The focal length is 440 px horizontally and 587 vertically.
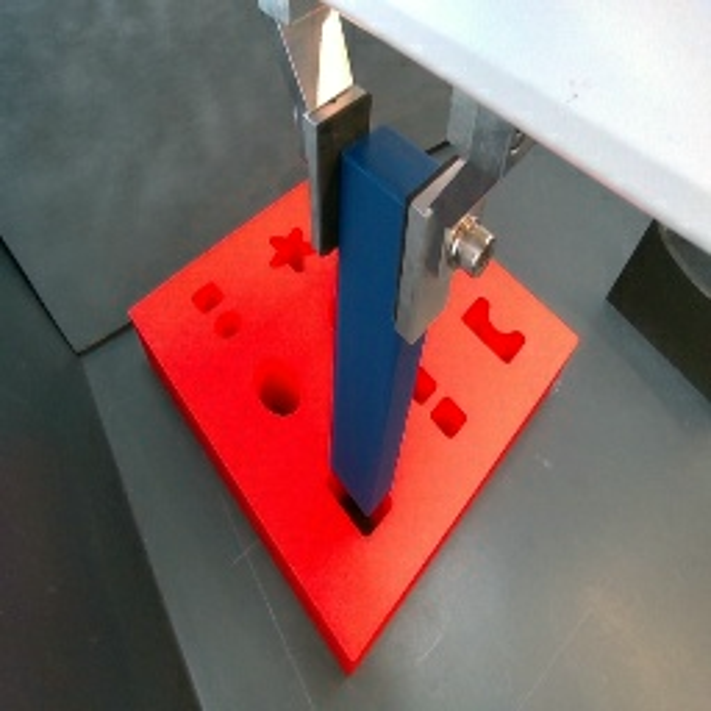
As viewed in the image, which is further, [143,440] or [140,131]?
[140,131]

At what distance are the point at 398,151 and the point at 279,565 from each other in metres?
0.206

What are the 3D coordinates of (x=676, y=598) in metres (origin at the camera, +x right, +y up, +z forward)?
(0.217, -0.119, 0.284)

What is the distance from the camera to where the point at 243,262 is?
0.330 metres

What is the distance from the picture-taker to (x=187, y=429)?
32.3 cm

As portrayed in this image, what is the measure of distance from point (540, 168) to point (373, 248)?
42.3 centimetres

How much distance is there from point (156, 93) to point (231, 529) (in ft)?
0.867

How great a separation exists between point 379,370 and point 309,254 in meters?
0.196

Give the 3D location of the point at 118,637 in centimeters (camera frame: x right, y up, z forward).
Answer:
(-11.6, -10.6, 21.9)

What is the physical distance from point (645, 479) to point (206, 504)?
0.321 metres

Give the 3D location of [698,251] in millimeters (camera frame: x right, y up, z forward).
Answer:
(330, 76, 405)

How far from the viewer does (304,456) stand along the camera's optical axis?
0.865 feet

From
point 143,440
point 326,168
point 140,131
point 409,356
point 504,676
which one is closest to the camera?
point 326,168

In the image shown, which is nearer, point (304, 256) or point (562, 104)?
point (562, 104)

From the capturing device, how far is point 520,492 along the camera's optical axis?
31.3 cm

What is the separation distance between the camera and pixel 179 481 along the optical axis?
30.4 centimetres

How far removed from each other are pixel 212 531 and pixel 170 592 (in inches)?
1.44

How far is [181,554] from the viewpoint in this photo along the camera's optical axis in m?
0.283

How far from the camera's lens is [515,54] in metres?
0.071

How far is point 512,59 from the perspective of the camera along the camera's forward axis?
7.1 centimetres

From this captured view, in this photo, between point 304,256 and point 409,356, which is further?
point 304,256

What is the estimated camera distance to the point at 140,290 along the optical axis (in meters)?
0.361

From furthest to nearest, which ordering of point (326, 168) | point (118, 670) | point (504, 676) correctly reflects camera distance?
point (504, 676) → point (118, 670) → point (326, 168)
